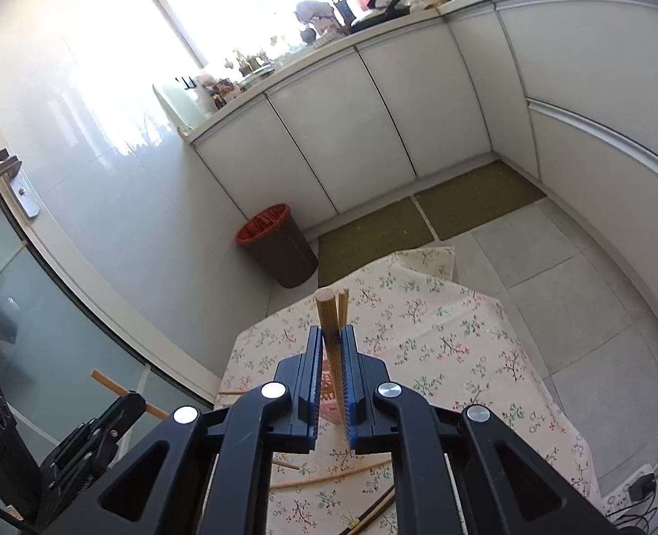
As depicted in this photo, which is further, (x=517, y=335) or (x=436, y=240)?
(x=436, y=240)

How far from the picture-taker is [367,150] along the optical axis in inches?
44.54

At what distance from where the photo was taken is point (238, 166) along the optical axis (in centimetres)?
116.4

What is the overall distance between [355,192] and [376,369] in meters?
1.238

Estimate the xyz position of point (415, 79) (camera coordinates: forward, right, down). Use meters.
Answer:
(0.921, 0.346, -0.752)

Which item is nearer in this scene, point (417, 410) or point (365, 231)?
point (417, 410)

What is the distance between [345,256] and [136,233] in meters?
0.827

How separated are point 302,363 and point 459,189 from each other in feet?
4.136

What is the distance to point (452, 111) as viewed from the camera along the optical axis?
3.260 ft

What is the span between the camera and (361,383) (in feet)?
0.277

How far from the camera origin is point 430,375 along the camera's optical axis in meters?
0.405

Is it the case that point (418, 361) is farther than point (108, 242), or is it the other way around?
point (108, 242)

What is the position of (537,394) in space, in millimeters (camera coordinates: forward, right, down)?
(288, 290, 178)

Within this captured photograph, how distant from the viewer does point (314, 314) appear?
0.633m

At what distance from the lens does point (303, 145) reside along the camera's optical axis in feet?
3.655

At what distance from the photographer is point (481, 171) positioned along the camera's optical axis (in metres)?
1.155

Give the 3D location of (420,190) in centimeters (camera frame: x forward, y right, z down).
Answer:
(126.8, 43.2, -36.5)

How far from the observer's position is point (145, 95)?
0.837 metres

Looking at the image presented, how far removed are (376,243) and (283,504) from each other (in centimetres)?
100.4

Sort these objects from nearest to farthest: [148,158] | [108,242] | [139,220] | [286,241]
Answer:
1. [108,242]
2. [139,220]
3. [148,158]
4. [286,241]

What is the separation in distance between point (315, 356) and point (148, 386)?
567 mm

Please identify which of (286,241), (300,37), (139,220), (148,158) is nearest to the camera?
(139,220)

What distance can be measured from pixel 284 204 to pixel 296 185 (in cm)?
12.6
